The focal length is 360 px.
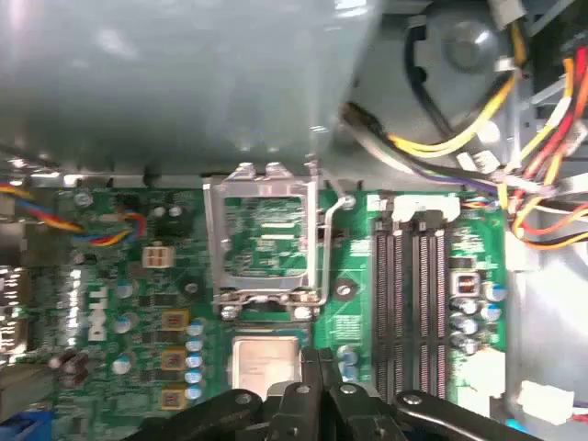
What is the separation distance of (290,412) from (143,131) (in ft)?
0.342

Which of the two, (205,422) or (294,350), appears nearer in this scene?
(205,422)

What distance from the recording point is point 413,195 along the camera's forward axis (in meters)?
0.182

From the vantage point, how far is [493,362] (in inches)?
6.94

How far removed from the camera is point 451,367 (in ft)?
0.579

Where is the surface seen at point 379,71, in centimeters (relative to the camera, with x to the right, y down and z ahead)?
(4.5, -8.1, 19.0)

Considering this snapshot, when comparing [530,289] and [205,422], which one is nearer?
[205,422]

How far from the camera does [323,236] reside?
178 mm

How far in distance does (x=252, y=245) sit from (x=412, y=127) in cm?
10.4

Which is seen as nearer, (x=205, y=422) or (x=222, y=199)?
(x=205, y=422)

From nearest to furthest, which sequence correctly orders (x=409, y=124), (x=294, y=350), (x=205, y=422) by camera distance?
(x=205, y=422), (x=294, y=350), (x=409, y=124)

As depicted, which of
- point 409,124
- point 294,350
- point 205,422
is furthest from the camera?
point 409,124

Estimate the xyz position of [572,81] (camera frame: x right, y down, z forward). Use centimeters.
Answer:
(14.4, -7.5, 18.6)

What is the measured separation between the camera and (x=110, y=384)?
17.6 centimetres

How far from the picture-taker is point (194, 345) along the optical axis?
176mm

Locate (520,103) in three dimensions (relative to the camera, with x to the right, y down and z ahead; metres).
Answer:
(0.121, -0.066, 0.193)

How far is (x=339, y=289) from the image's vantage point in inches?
7.02

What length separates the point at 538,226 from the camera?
185 mm

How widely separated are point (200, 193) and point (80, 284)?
0.244 feet

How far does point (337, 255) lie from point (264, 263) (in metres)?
0.036

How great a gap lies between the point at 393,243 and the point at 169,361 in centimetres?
12.4

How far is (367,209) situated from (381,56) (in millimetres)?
82

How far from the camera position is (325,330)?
0.584 ft
